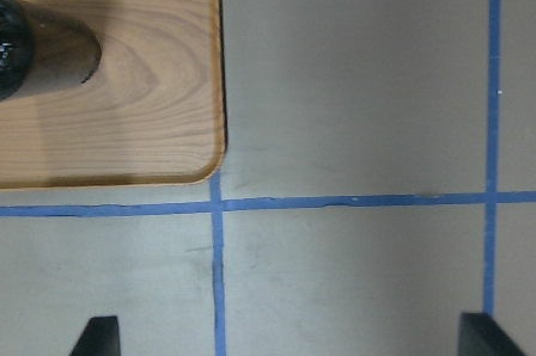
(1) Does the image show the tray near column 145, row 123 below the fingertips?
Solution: No.
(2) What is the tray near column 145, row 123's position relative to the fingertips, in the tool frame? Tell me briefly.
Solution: 0.098m left, 0.027m up and 0.333m forward in the hand's frame.
